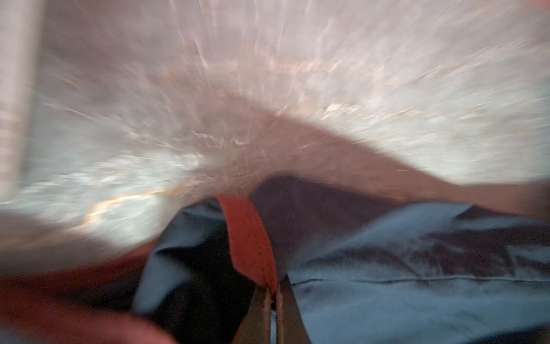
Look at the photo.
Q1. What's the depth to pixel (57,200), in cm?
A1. 14.9cm

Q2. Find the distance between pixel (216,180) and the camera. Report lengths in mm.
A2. 171mm

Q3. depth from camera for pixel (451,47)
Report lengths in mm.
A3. 213mm

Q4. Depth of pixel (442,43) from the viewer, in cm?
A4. 21.1cm

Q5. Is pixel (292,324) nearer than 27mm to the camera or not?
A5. Nope

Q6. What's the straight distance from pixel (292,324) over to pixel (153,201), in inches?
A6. 5.8in

